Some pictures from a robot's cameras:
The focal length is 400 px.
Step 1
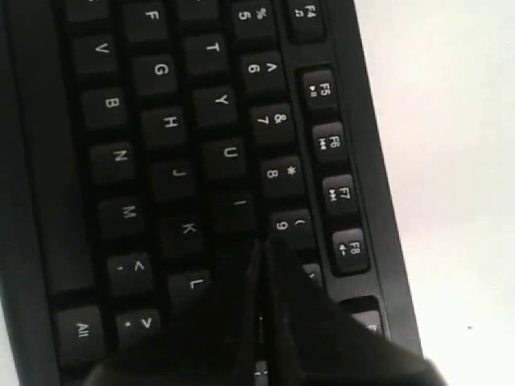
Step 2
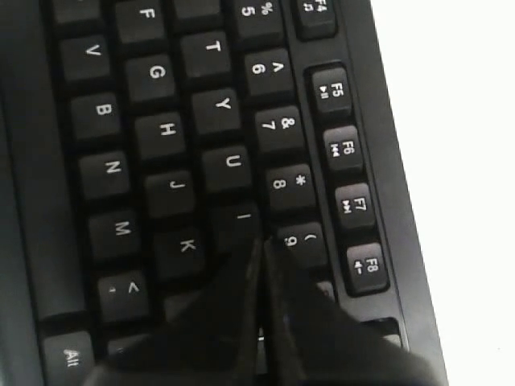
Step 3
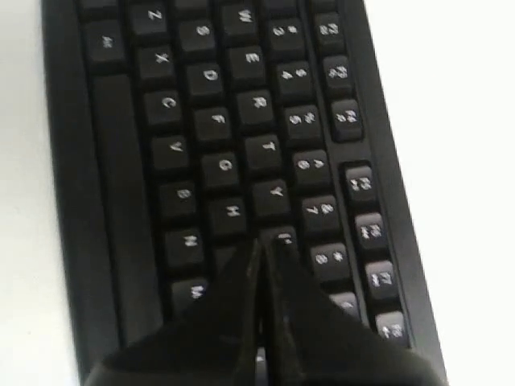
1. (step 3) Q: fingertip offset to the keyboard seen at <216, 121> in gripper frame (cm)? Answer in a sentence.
Along the gripper's own axes, the keyboard seen at <216, 121> is offset from the fingertips by 1.8 cm to the left, 3.7 cm up and 6.4 cm forward.
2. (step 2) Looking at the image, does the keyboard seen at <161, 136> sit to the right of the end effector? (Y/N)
N
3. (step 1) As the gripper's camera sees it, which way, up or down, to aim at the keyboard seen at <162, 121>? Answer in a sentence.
In the camera picture, the jaws need to travel toward the keyboard seen at <162, 121> by going up.
